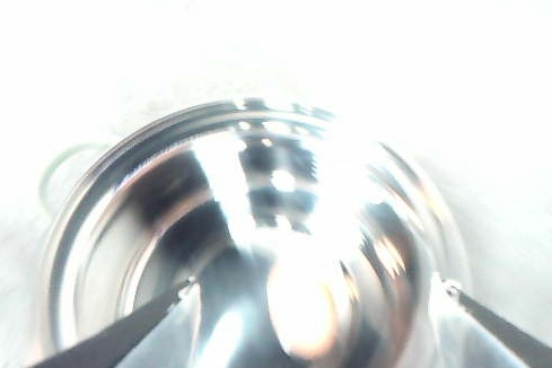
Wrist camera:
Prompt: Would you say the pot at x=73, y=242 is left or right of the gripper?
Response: Left

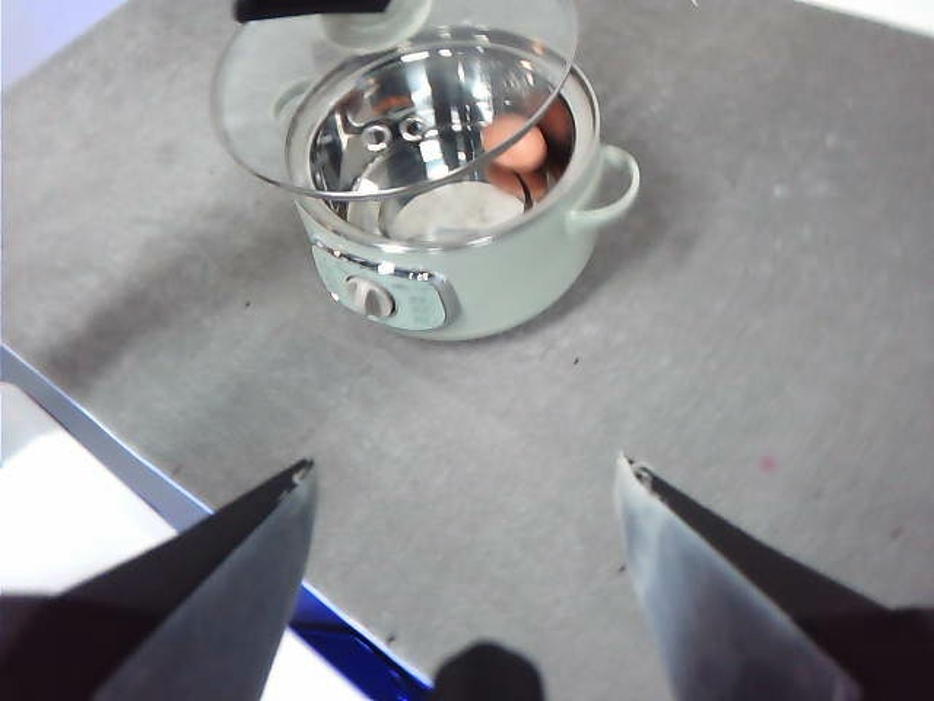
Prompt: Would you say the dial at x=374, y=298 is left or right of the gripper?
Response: Left

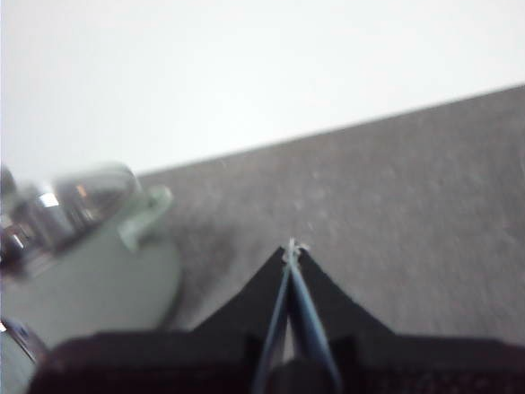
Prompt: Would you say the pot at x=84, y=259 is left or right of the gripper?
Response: Left

